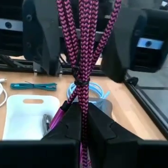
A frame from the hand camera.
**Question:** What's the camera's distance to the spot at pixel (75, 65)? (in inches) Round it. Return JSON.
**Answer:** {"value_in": 4}

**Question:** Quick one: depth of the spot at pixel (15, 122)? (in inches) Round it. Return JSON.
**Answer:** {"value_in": 16}

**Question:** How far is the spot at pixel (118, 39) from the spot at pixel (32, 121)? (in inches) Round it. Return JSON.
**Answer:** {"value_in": 15}

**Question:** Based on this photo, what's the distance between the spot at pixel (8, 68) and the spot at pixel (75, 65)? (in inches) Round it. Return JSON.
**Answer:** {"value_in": 23}

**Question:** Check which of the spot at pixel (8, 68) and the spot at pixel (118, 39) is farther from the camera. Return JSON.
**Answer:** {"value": "spot at pixel (8, 68)"}

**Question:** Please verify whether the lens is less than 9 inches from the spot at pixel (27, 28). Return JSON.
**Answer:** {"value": true}

